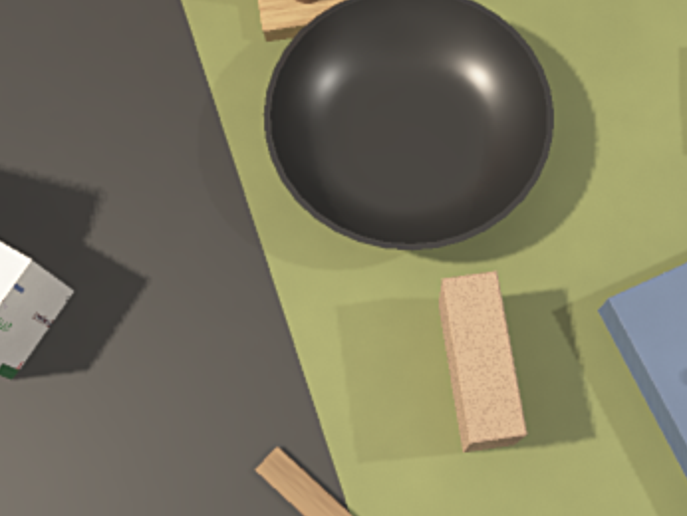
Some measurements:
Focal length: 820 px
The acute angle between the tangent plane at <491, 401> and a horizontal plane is 0 degrees.
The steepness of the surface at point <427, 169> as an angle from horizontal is 0 degrees.
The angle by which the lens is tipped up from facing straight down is 20 degrees.
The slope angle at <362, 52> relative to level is 36 degrees.
